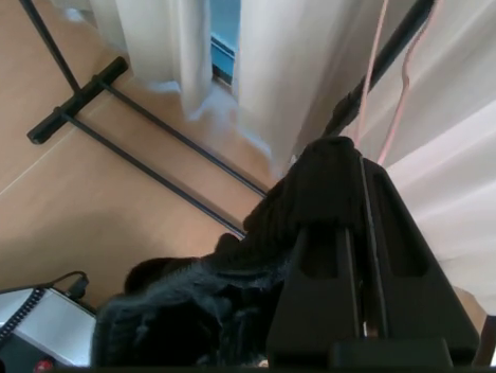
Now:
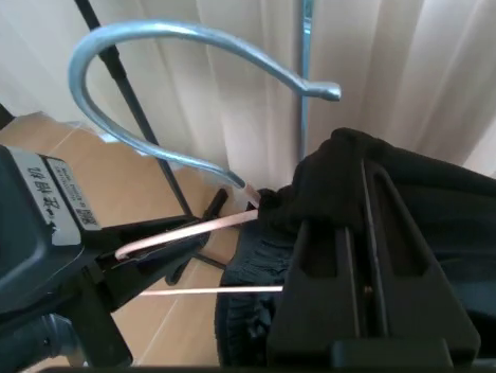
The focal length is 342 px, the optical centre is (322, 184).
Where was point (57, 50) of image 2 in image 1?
out of view
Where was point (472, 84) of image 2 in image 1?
out of view
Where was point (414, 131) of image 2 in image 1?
[318, 34]
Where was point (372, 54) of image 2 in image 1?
out of view
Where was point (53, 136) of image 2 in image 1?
out of view
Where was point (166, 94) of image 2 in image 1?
out of view
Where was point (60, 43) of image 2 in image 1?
out of view
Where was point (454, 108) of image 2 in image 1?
[355, 14]
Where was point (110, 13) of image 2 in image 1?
out of view
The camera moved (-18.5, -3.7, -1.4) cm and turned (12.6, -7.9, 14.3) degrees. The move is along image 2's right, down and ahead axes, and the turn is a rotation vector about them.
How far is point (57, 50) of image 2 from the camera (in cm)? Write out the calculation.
Match in image 1: out of view, so can't triangulate
Depth ≈ 106.9 cm
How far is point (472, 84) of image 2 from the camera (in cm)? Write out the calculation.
Match in image 1: out of view, so can't triangulate
Depth ≈ 64.0 cm
